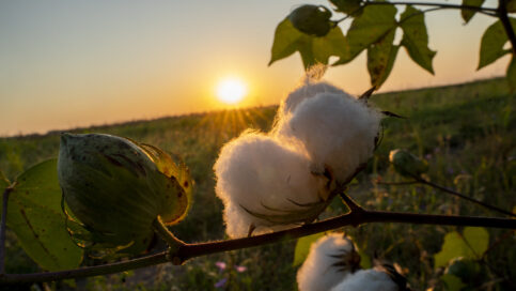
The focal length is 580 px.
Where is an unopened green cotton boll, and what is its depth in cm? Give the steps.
Position in the image: (121, 188)
Edges: (59, 158), (183, 217)
Apparent size = sqrt((183 - 59)^2 + (217 - 158)^2) = 137 px
Real size: about 4.3 cm
Distance from the camera = focal length * real size / apparent size = 580 * 4.3 / 137 = 18.2 cm
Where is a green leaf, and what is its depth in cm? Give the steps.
Position in the image: (42, 218)
Edges: (29, 169), (57, 270)
Apparent size = sqrt((57 - 29)^2 + (270 - 169)^2) = 105 px
Real size: about 4.5 cm
Distance from the camera = focal length * real size / apparent size = 580 * 4.5 / 105 = 24.9 cm
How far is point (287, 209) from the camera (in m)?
0.174
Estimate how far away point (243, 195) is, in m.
0.179
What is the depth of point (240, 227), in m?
0.188
